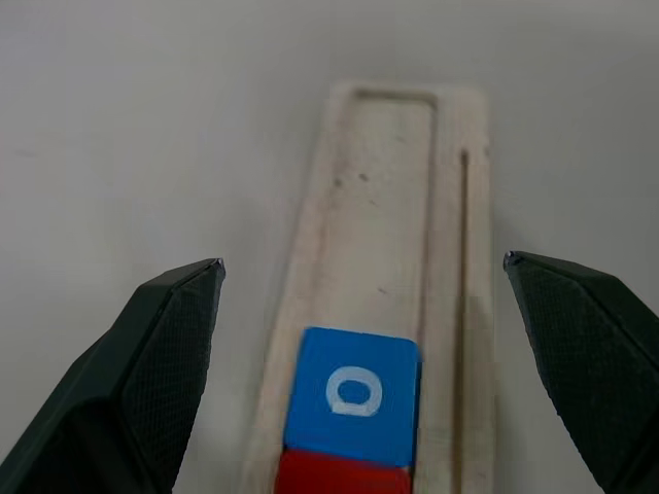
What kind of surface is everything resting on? A plain, light grey surface
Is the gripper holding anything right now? No, its two dark fingers are open and not holding anything.
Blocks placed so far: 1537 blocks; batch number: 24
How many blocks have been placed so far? 1537 blocks
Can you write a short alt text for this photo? An open gripper above a pale wooden tray that holds a blue block marked with a white letter and a red block.
What is the range offset of the spot at pixel (389, 174) behind the blue tile @ (353, 384) (millimeters)? about 37 mm
